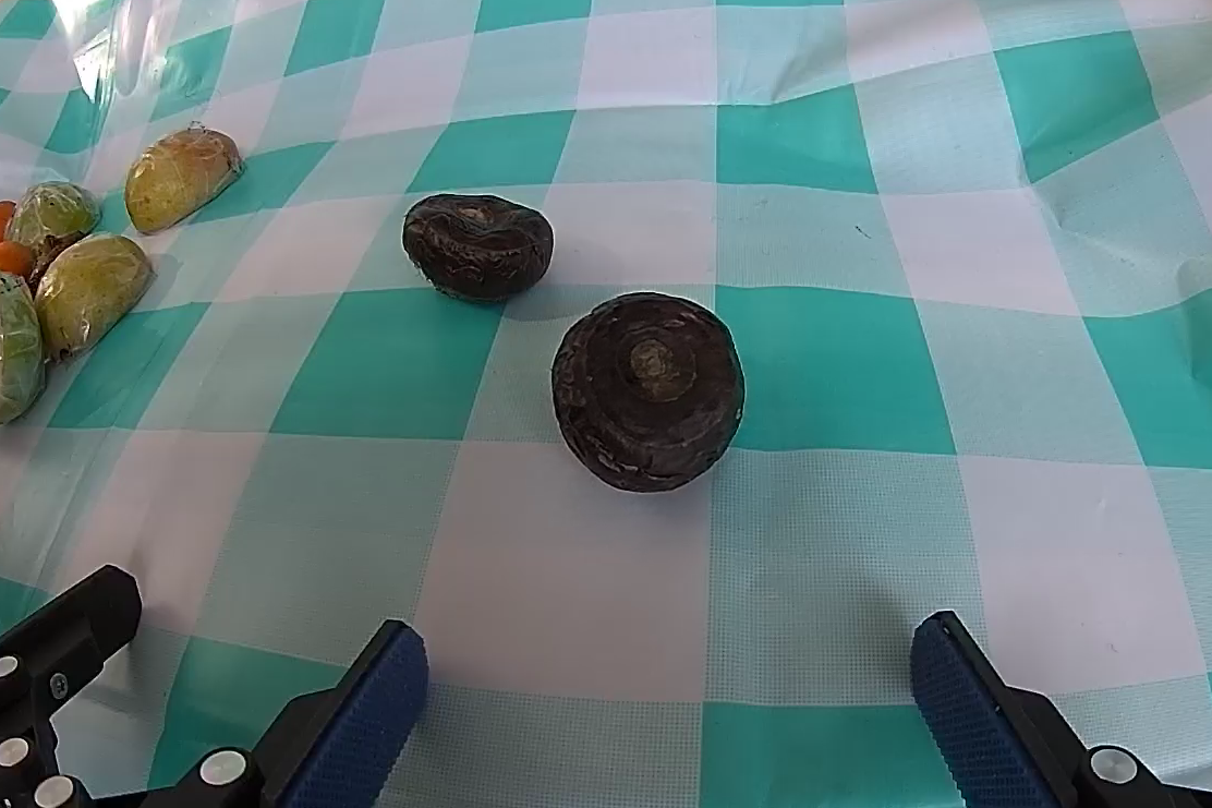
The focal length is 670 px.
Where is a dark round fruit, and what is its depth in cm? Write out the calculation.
Position in the image: (644, 375)
Opposite edges: (647, 292), (647, 491)
Size in the image = 491 - 292 = 199 px
Real size ≈ 4.1 cm
Depth = focal length × real size / size in the image = 670 × 4.1 / 199 = 13.8 cm
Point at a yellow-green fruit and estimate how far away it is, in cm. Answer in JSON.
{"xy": [178, 173], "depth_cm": 22.2}
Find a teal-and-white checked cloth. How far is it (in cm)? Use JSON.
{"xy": [1099, 208], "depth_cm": 17.9}
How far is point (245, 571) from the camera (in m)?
0.131
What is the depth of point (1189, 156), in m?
0.148
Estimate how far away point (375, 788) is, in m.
0.086
